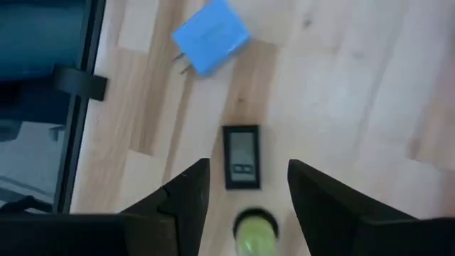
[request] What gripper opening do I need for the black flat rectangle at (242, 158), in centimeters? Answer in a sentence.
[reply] The span of the black flat rectangle at (242, 158) from edge to edge is 3.2 centimeters.
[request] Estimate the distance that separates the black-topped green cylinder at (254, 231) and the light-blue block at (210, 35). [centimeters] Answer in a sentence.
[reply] The estimated distance from the light-blue block at (210, 35) to the black-topped green cylinder at (254, 231) is 17.5 centimeters.
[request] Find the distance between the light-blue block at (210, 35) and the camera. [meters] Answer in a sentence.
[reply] The z-distance from the camera to the light-blue block at (210, 35) is 0.192 meters.
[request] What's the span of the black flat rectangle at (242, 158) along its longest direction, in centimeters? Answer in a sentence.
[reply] The longest measurement of the black flat rectangle at (242, 158) is around 6.0 centimeters.
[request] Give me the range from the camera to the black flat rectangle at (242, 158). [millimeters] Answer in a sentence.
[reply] Measured from the camera, the black flat rectangle at (242, 158) is 216 millimeters away.
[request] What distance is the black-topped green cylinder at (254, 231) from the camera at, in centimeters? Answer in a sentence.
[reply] Measured from the camera, the black-topped green cylinder at (254, 231) is 20.9 centimeters away.
